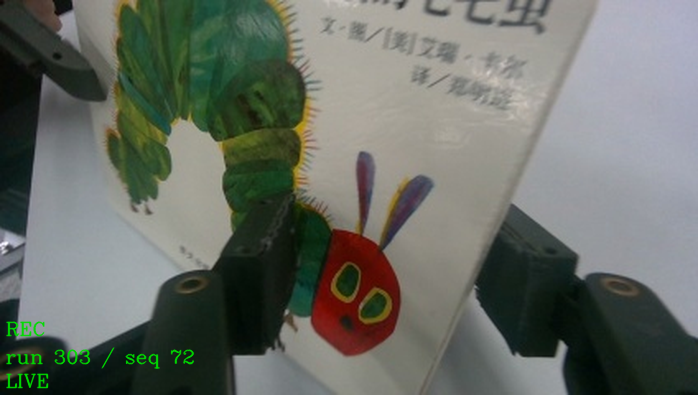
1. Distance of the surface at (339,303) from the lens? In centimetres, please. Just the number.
8.6
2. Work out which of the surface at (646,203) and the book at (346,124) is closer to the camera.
book at (346,124)
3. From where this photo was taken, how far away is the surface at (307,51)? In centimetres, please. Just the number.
7.6
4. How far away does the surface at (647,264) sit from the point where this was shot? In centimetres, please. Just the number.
11.9
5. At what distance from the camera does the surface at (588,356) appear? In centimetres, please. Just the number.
6.1
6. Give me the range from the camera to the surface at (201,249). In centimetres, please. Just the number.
13.7
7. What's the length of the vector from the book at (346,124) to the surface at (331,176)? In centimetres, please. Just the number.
1.2
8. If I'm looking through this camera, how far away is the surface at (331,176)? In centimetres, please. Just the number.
8.0
